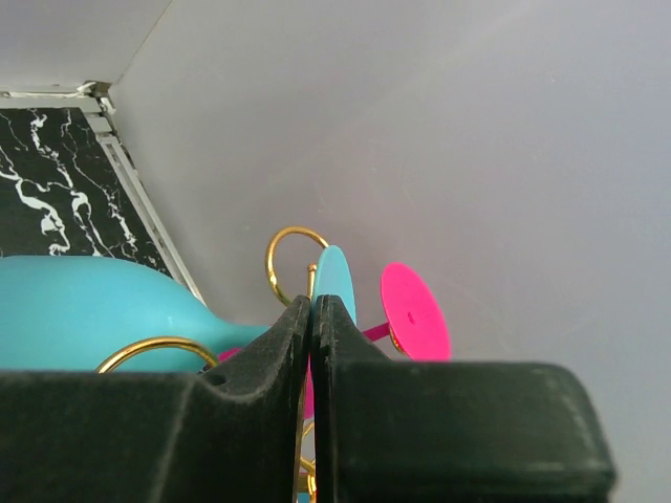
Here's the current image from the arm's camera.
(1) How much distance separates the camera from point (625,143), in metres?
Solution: 0.275 metres.
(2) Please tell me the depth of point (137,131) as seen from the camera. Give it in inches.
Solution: 22.4 inches.
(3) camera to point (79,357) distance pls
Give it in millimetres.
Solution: 174 millimetres.
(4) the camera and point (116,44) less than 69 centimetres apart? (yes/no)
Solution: Yes.
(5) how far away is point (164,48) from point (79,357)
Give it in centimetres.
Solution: 45.2 centimetres.
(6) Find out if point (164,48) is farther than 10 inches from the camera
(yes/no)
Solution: Yes.
